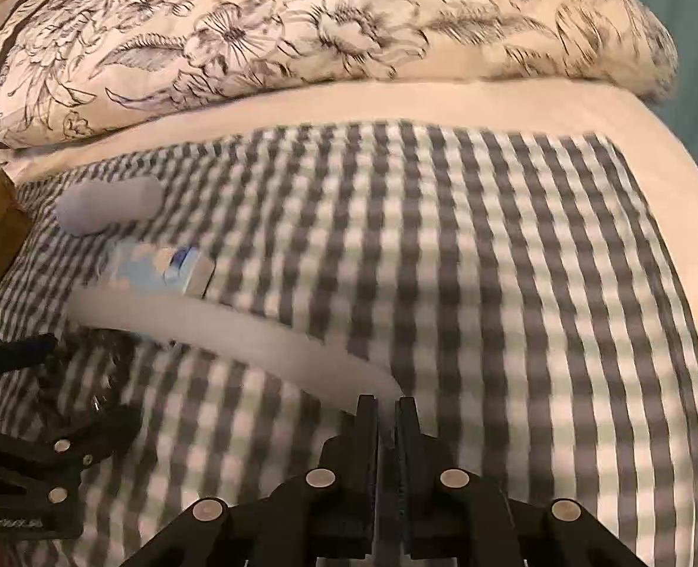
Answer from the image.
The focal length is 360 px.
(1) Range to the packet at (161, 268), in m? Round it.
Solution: Depth: 0.17 metres.
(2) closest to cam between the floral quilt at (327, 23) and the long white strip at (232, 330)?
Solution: The long white strip is closest.
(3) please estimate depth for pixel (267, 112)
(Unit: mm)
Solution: 302 millimetres.
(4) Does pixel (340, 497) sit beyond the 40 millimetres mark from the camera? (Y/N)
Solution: Y
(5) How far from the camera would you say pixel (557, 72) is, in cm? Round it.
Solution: Approximately 30 centimetres.
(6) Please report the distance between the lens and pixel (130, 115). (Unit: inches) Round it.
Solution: It's 13 inches away.
